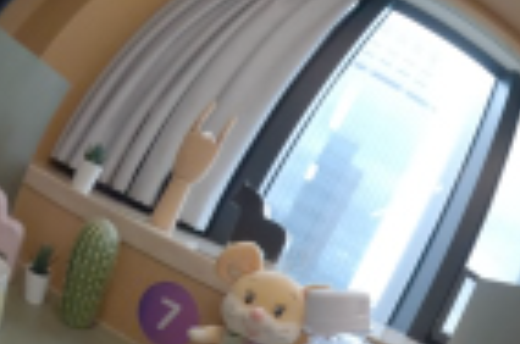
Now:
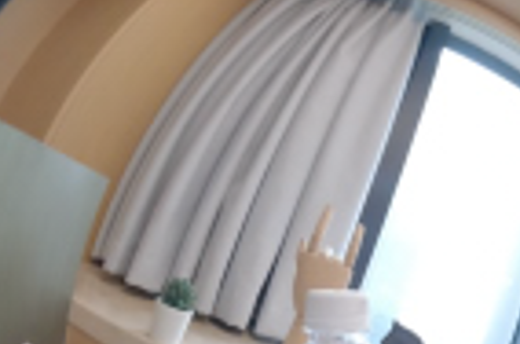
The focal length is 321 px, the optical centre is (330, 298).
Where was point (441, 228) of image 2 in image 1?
[348, 155]
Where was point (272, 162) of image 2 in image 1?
[195, 82]
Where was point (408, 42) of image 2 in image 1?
out of view
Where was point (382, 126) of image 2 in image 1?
[297, 60]
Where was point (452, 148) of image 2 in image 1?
[373, 90]
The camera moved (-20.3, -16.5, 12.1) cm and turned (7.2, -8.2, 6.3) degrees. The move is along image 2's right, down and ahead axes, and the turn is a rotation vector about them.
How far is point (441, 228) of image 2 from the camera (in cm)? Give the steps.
In image 1: (348, 155)
Lens distortion: too large to triangulate
Depth by eye ~ 104.8 cm
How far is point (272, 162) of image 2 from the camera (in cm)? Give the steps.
In image 1: (195, 82)
Lens distortion: too large to triangulate
Depth by eye ~ 69.7 cm
